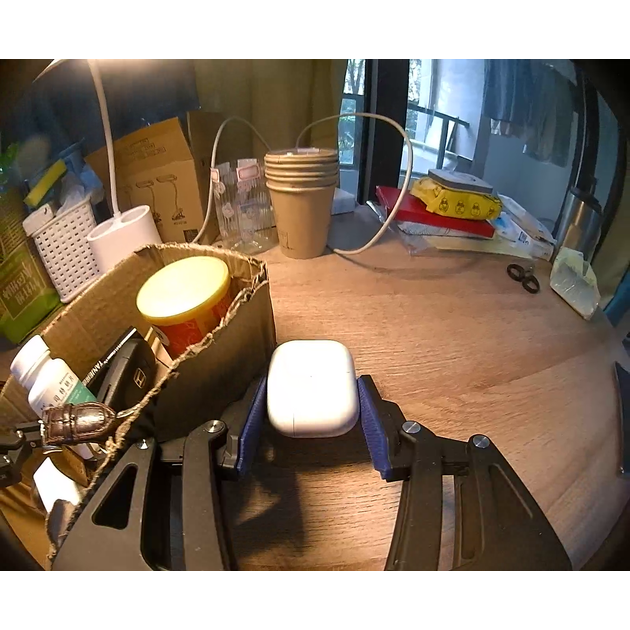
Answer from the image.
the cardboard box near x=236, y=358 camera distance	0.118 metres
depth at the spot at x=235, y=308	0.104 metres
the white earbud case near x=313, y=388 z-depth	0.107 metres
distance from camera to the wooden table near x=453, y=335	0.183 metres
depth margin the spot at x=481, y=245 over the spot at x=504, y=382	0.140 metres
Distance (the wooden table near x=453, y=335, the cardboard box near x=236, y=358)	0.172 metres
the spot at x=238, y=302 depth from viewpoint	0.107 metres
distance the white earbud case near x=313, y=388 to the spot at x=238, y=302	0.052 metres
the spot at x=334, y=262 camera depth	0.255 metres
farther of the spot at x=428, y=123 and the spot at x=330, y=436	the spot at x=428, y=123
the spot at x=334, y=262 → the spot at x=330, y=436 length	0.192 metres
